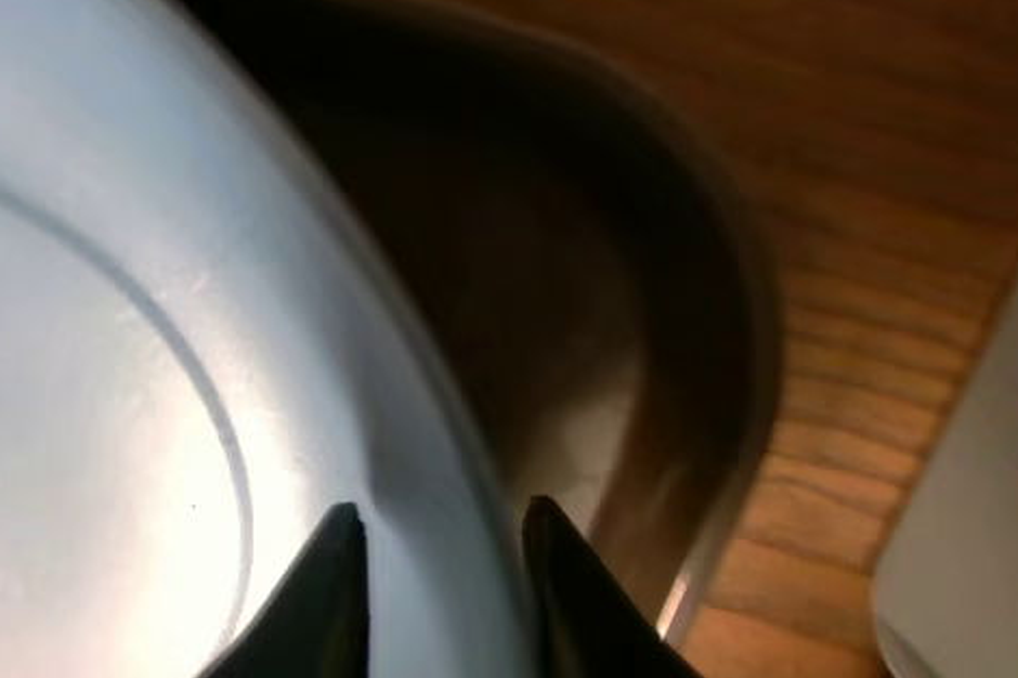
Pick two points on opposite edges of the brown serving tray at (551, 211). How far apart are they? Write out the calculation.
Real size ≈ 4.4 cm
Opposite edges: (399, 275), (646, 99)
Apparent size = √((646 - 399)² + (275 - 99)²) = 303 px
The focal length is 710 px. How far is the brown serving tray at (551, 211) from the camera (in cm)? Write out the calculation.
Distance from the camera = focal length · real size / apparent size = 710 · 4.4 / 303 = 10.3 cm
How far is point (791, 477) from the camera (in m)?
0.117
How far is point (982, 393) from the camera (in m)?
0.111
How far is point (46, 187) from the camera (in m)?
0.103
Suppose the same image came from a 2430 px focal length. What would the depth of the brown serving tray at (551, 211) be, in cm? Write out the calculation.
Distance from the camera = focal length · real size / apparent size = 2430 · 4.4 / 303 = 35.3 cm
